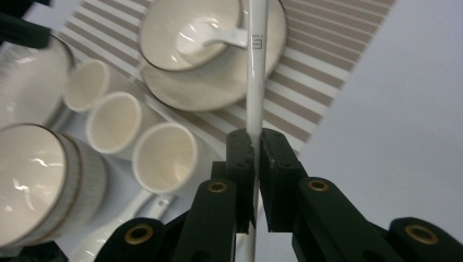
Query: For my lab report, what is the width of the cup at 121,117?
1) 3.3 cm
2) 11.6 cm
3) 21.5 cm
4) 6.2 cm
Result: 4) 6.2 cm
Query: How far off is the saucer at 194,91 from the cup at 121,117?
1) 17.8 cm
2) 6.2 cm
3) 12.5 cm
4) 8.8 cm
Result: 4) 8.8 cm
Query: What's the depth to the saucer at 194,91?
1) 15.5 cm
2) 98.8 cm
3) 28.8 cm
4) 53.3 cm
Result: 3) 28.8 cm
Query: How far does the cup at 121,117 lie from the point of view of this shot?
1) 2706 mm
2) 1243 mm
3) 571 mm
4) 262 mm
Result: 4) 262 mm
